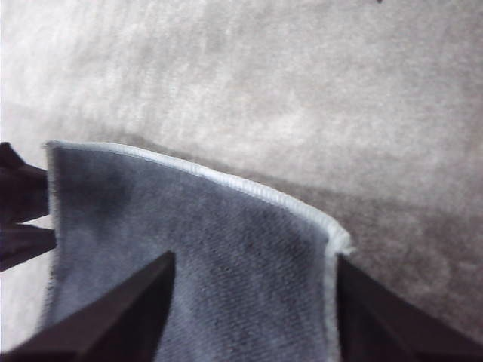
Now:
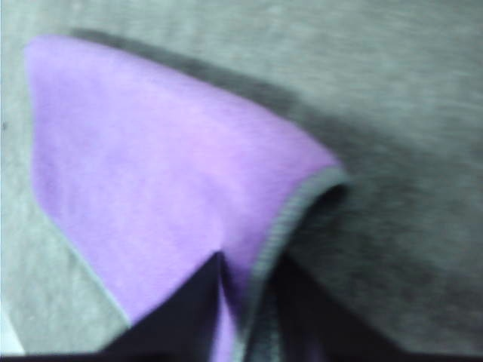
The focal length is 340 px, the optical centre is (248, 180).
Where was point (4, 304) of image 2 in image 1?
out of view
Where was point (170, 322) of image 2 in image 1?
on the gripper
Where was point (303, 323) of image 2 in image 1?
on the gripper
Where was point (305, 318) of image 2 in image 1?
on the gripper
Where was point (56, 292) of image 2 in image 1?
out of view
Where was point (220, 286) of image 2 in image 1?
on the gripper
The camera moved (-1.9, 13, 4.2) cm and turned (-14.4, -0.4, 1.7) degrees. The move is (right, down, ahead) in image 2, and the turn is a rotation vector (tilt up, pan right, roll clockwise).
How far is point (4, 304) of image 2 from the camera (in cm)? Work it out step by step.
In image 1: out of view, so can't triangulate
Depth ≈ 36.4 cm
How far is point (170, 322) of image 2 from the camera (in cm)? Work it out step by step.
In image 1: it moves with the camera, so can't triangulate
Depth ≈ 7.7 cm
